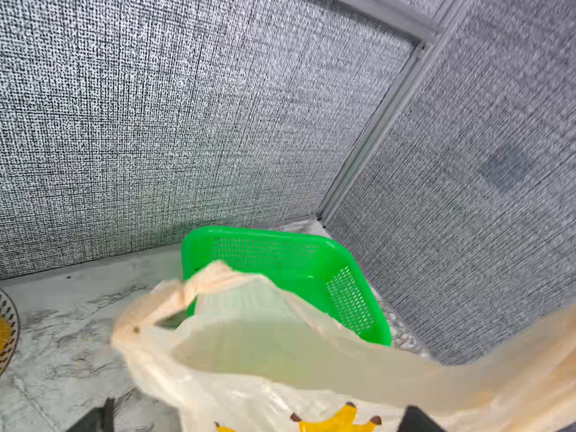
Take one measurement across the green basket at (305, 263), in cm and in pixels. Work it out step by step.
Actual size ≈ 38.1 cm
Opposite edges: (187, 235), (376, 299)
Size in pixels = √((376 - 187)² + (299 - 235)²) = 200 px
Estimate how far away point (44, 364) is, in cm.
40.4
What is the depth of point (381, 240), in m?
0.798
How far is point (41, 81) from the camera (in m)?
0.347
